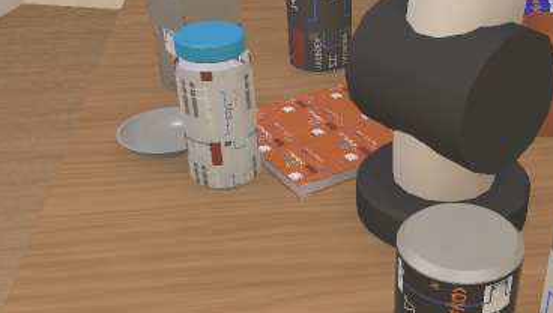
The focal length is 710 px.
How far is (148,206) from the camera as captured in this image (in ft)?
2.023

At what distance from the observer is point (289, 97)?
2.574ft

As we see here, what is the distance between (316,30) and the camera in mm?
800

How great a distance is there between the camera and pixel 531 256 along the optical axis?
1.706 ft

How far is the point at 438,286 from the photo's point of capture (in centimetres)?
33.3
